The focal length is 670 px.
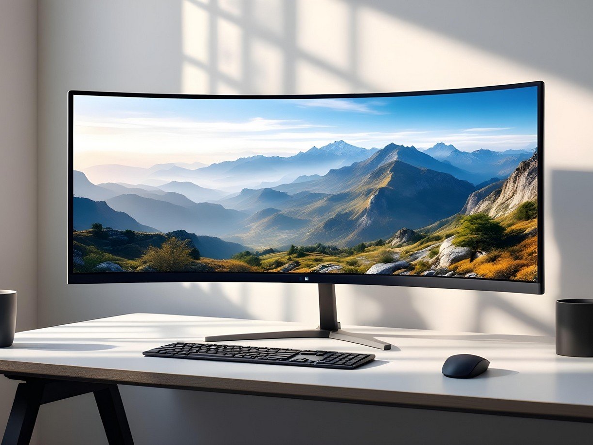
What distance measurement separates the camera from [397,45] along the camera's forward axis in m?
2.11

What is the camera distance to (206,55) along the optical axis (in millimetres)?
2344

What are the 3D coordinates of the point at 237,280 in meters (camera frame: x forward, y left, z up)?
(1.78, 0.16, -0.16)

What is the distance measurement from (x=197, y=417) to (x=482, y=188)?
1.29 metres

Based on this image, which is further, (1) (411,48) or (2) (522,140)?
(1) (411,48)

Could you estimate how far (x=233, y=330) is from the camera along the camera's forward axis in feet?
6.15

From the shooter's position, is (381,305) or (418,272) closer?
(418,272)

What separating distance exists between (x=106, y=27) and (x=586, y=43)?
163cm

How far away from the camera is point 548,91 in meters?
1.94

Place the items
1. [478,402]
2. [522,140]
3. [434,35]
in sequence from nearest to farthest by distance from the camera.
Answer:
[478,402] < [522,140] < [434,35]

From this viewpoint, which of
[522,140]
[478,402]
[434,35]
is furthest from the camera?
[434,35]

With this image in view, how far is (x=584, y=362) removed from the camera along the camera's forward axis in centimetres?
147

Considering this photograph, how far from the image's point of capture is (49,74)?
8.27 ft

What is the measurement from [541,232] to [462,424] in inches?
29.2

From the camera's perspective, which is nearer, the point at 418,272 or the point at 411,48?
the point at 418,272

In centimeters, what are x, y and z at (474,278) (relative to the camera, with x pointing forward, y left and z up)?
(160, -42, -13)

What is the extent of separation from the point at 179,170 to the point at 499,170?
31.8 inches

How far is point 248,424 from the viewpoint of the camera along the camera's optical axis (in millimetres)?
2233

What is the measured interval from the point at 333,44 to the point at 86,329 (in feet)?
3.89

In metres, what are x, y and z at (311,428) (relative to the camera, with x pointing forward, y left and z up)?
(2.16, -0.05, -0.67)

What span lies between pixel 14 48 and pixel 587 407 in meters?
2.21

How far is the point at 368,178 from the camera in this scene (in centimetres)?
169

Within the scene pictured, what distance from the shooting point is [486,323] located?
6.64ft
